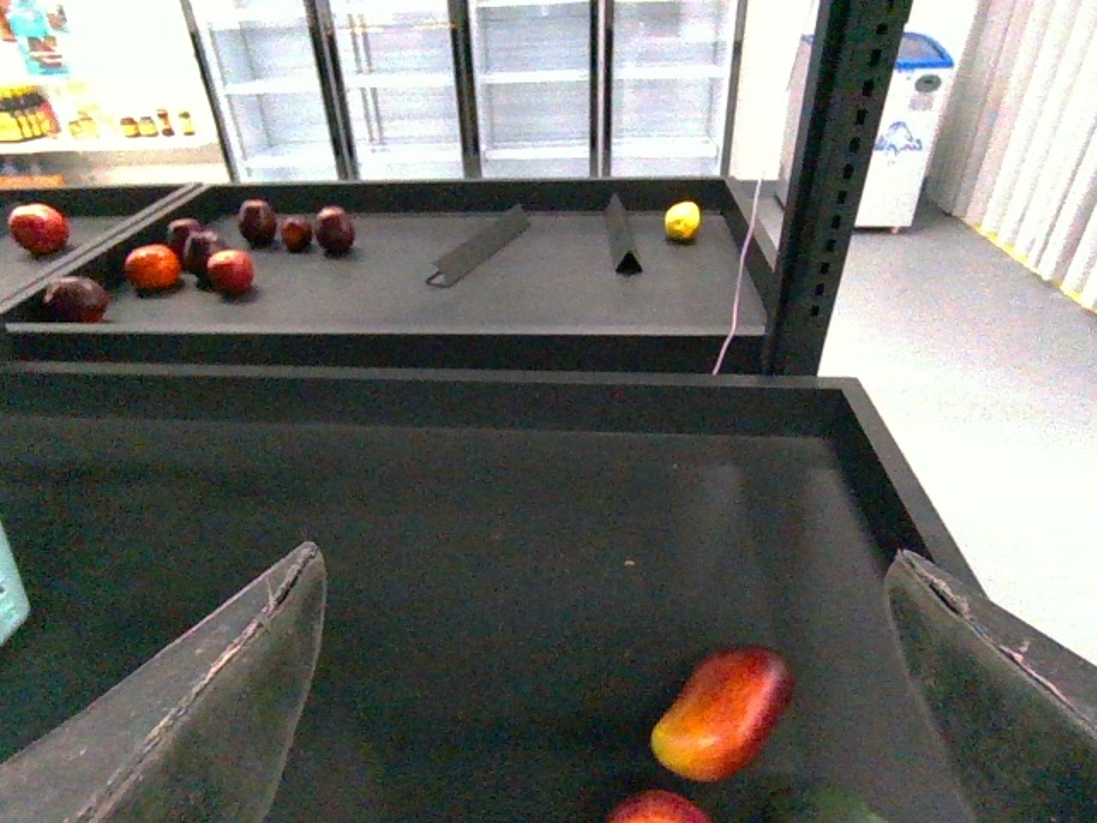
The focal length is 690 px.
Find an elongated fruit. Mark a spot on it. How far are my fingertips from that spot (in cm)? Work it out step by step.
Where the fingertips would meet: at (602, 573), depth ~ 10.0 cm
Elongated fruit: at (720, 714), depth ~ 45.7 cm
Ahead = object depth - fingertip depth = 45.7 - 10.0 = 35.7 cm
Right of the fingertips ~ 10.8 cm
Down from the fingertips ~ 17.6 cm
Straight-line distance = sqrt(ahead**2 + right**2 + down**2) = sqrt(35.7**2 + 10.8**2 + 17.6**2) = 41.2 cm
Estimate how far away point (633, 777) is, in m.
0.472
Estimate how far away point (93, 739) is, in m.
0.064
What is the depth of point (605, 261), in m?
1.283
